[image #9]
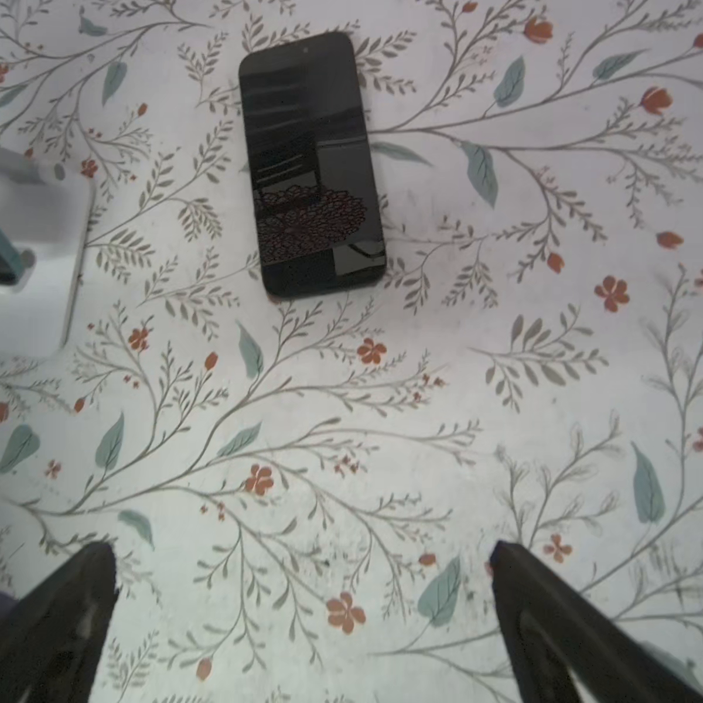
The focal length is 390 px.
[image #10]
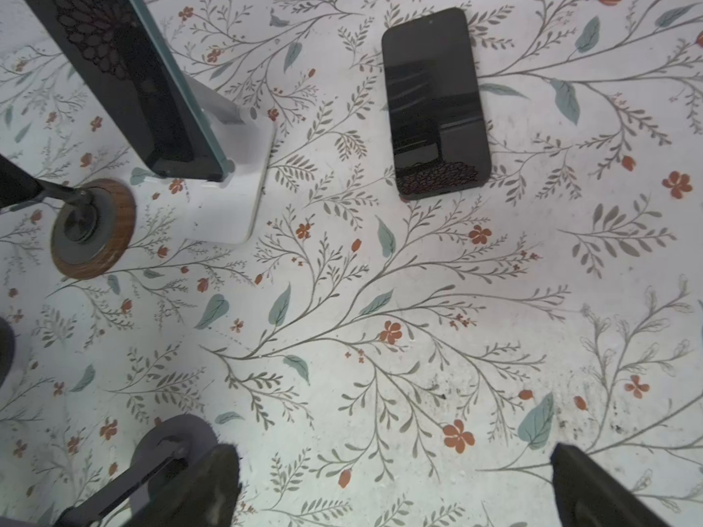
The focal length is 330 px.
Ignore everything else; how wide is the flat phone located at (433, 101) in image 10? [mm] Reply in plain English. The real-world width of the flat phone located at (433, 101) in image 10 is close to 72mm.
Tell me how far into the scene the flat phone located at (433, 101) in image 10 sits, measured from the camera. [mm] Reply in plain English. The distance between the lens and the flat phone located at (433, 101) in image 10 is 258mm.
